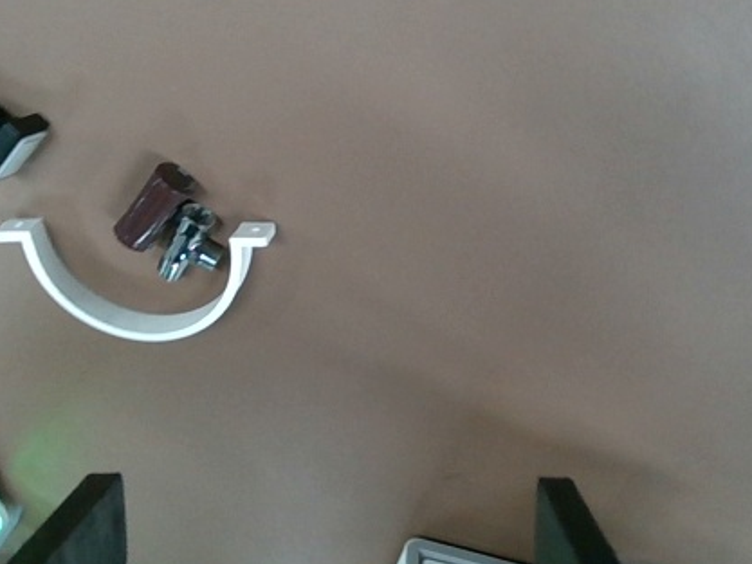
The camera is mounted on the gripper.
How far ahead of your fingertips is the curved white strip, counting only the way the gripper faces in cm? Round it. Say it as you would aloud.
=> Thirty-six centimetres.
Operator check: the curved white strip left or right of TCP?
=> Left.
